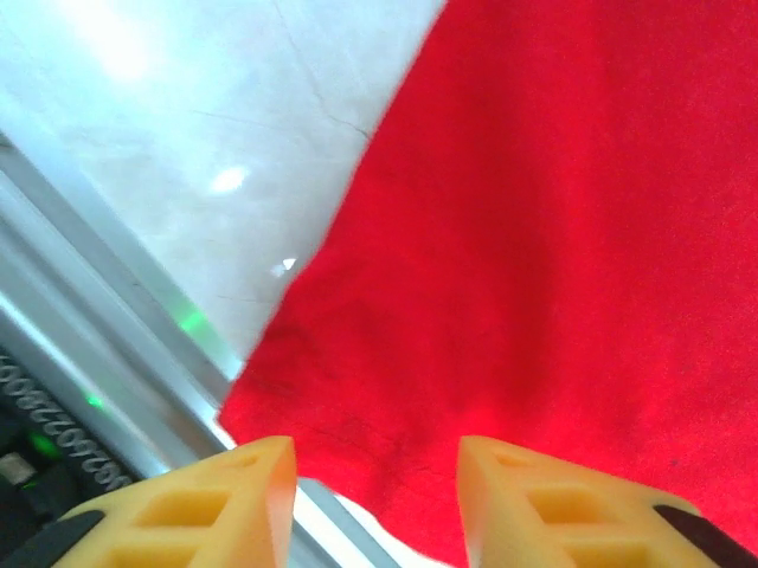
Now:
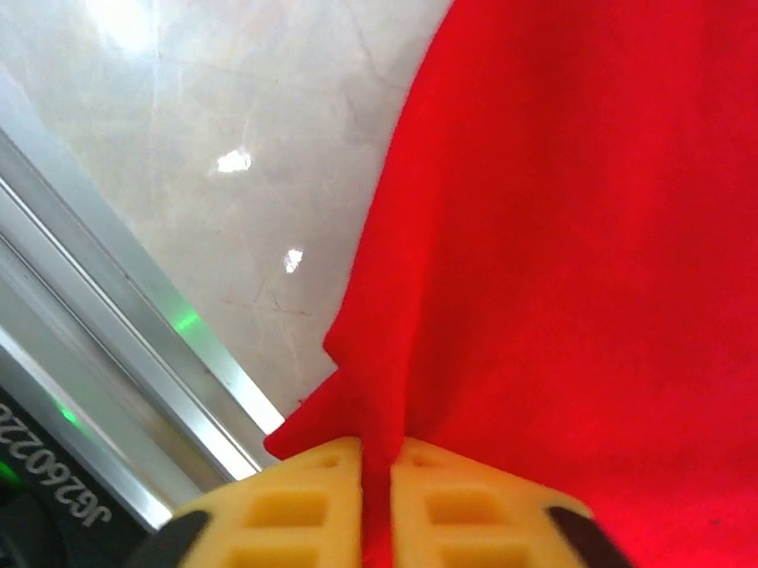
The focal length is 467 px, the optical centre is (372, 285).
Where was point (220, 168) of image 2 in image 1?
[212, 190]
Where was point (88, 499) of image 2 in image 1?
[109, 469]
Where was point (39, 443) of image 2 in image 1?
[70, 422]
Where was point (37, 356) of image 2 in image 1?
[66, 352]
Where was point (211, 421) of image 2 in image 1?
[213, 406]
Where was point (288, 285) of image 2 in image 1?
[269, 281]
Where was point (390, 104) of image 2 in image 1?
[340, 136]
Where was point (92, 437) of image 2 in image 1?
[113, 418]
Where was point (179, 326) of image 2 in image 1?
[183, 323]
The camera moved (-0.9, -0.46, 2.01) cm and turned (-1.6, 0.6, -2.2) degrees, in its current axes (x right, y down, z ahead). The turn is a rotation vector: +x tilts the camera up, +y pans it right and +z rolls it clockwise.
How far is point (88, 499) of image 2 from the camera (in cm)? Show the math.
In image 1: (109, 469)
Lens distortion: small
Corrected for the turn = (109, 469) rotated by (1.6, -0.6, 2.2) degrees = (99, 445)
Disparity in y = 445 − 499 = -54 px
Pixels from centre = 445 − 285 = 160 px
Depth = (focal length × move down − pixels from centre × move ahead) / disparity = (467 × (-0.46) − 160 × 2.01) / (-54) = (-214.82 − 321.6) / (-54) = -536.42 / (-54) = 9.9 cm
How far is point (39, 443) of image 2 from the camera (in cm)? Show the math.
In image 1: (70, 422)
Lens distortion: small
Corrected for the turn = (70, 422) rotated by (1.6, -0.6, 2.2) degrees = (60, 397)
Disparity in y = 397 − 443 = -46 px
Pixels from centre = 397 − 285 = 112 px
Depth = (focal length × move down − pixels from centre × move ahead) / disparity = (467 × (-0.46) − 112 × 2.01) / (-46) = (-214.82 − 225.12) / (-46) = -439.94 / (-46) = 9.6 cm
